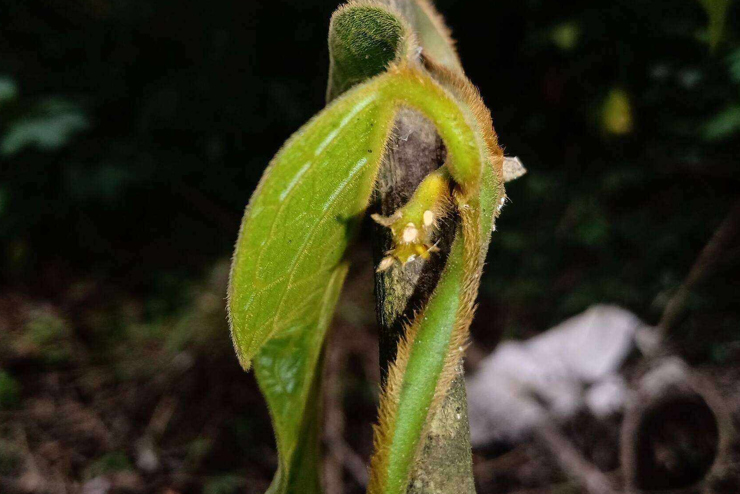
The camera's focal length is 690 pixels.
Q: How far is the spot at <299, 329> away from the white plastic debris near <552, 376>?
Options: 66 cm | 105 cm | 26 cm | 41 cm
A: 41 cm
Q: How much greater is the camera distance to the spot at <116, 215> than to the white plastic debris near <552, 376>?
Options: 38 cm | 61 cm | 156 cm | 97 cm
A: 38 cm
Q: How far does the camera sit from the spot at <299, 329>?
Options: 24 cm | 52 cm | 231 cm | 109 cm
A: 24 cm
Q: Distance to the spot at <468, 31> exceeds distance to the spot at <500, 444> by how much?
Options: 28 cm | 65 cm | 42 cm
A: 28 cm
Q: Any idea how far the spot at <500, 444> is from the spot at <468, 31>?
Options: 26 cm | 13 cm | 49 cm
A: 49 cm
